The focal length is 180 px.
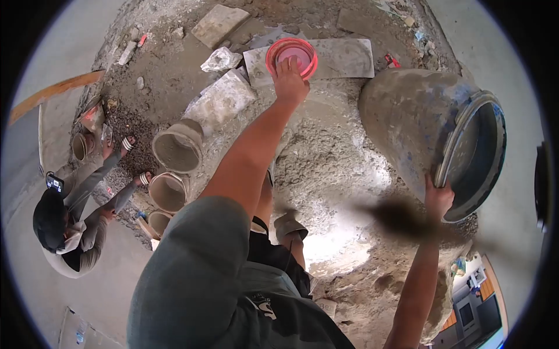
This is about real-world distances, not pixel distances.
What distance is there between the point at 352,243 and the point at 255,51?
69.31 inches

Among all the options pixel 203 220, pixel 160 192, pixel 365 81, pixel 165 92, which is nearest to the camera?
pixel 203 220

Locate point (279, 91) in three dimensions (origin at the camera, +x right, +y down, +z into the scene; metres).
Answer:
(0.011, -0.244, 0.409)

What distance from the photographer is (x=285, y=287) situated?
0.39 meters

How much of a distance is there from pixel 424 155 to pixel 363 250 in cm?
163.7

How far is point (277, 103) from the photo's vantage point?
367 mm

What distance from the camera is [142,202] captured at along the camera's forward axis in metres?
1.46

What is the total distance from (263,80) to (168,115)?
728 mm

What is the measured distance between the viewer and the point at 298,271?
52.9 cm

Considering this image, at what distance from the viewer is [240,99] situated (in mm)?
787

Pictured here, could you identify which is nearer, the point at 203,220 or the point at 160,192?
the point at 203,220

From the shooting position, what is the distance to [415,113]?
0.34 m

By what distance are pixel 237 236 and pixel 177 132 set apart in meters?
0.73

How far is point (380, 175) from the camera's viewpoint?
3.704 ft

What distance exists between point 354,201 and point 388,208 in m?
0.35

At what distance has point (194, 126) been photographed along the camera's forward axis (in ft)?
2.75

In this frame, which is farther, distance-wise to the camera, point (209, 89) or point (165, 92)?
point (165, 92)

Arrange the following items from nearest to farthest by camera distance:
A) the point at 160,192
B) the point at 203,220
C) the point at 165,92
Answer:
1. the point at 203,220
2. the point at 165,92
3. the point at 160,192

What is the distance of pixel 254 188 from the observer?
0.826ft

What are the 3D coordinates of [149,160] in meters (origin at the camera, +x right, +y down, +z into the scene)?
(-1.040, -0.228, 1.202)

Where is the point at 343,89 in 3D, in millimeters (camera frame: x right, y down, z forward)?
(349, -505, 772)

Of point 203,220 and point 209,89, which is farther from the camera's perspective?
point 209,89

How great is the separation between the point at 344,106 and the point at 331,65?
27.1 centimetres
